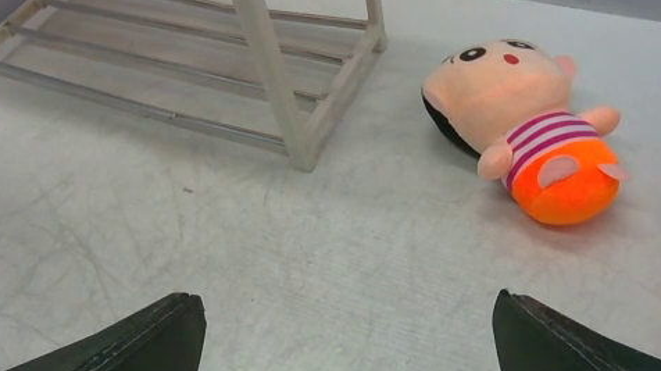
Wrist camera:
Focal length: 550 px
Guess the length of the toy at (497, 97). 6.5 inches.
